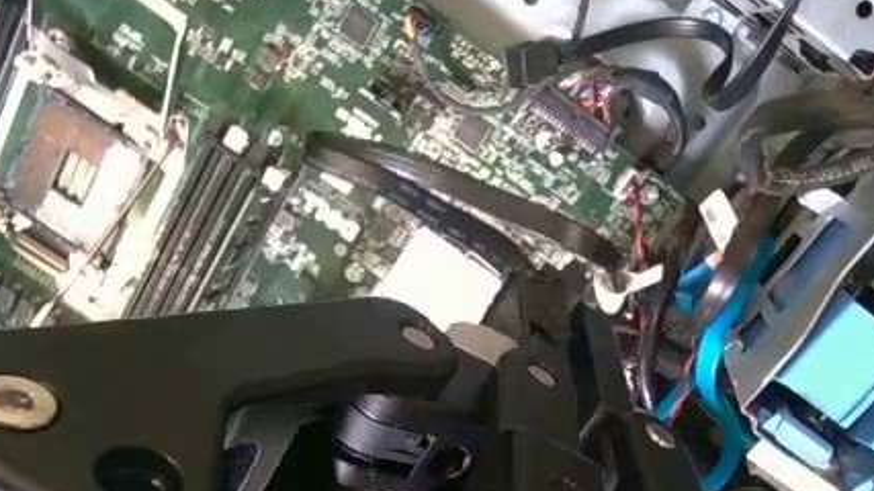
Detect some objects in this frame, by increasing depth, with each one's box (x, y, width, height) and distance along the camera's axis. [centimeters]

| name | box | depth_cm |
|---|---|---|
| black flat cable | [694, 188, 92, 150] | 22.3 |
| blue cable | [675, 260, 39, 33] | 25.1 |
| black cable connector | [504, 41, 59, 49] | 28.6 |
| black flat cable | [504, 16, 231, 84] | 28.6 |

